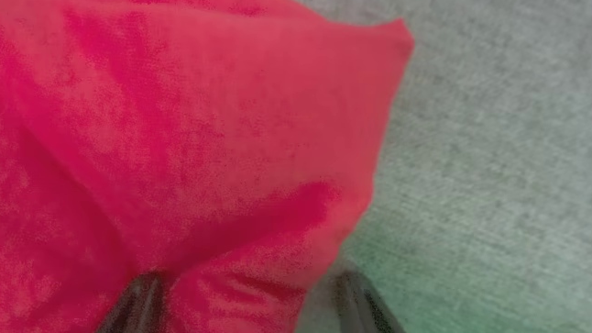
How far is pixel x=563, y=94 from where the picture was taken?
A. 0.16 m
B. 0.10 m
B.
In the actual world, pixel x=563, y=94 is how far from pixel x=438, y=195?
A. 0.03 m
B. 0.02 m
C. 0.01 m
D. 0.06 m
A.
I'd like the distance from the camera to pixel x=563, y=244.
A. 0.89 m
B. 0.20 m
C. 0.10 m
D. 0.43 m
C.
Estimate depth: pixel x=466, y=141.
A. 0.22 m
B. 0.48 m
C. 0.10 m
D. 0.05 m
C.
